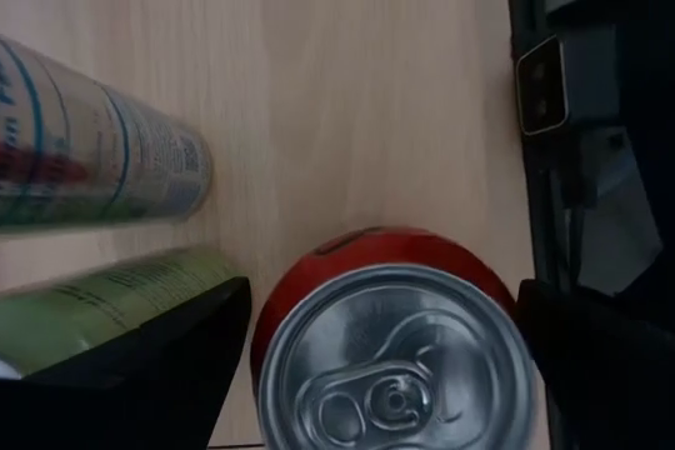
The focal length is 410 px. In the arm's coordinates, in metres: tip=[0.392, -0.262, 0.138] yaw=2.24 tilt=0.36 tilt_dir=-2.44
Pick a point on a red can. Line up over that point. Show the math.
Red can: at (393, 361)
Where the gripper would land: (389, 299)
Offset right in the image ≈ 0.000 m
Offset up in the image ≈ -0.009 m
Image right, in the arm's axes = (cos(yaw), sin(yaw)) = (cos(2.24), sin(2.24)) = (-0.620, 0.784)
Image up, in the arm's axes = (-sin(yaw), cos(yaw)) = (-0.784, -0.620)
Move = offset right * image right + offset up * image up = 0.000 * (-0.620, 0.784) + (-0.009) * (-0.784, -0.620) = (0.007, 0.006) m
New position = tip + move = (0.392, -0.262) + (0.007, 0.006) = (0.399, -0.256) m
Distance to move = sqrt(0.007^2 + 0.006^2) = 0.009 m
Lined up to begin with (within 0.02 m)? 0.009 < 0.02, so yes
